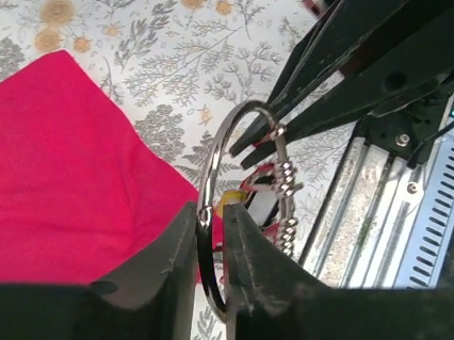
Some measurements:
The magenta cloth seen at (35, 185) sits 0.305 m from the gripper's fingertips.
